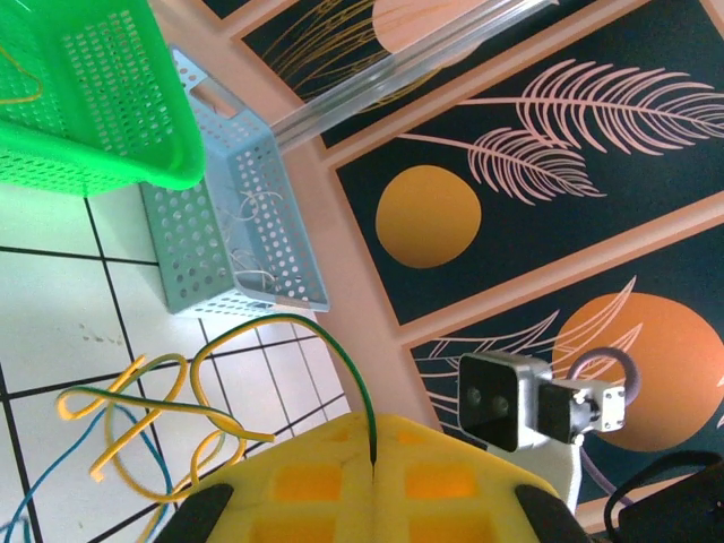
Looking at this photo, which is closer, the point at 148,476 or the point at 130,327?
the point at 148,476

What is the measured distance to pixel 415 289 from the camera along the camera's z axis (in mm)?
764

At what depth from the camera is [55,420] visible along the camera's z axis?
285mm

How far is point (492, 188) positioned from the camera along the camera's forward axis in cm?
73.4

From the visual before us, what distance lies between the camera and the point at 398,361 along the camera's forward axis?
0.767 m

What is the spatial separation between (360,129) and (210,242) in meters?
0.484

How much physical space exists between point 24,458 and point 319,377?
0.425 meters

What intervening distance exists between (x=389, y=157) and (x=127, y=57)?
46.7 cm

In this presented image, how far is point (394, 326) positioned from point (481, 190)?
27.0cm

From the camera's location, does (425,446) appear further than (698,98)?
No

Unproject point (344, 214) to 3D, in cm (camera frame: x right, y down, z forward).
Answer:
(-2.8, -10.8, 81.1)

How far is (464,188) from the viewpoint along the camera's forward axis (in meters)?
0.749

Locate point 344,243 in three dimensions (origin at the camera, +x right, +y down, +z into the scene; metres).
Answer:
(-0.028, -0.054, 0.807)

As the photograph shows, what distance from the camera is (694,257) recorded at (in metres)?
0.638

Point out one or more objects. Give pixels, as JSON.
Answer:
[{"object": "yellow cable", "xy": [283, 319]}]

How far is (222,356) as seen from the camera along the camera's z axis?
46.7cm

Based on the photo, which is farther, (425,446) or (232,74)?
(232,74)

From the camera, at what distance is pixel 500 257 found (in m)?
0.725
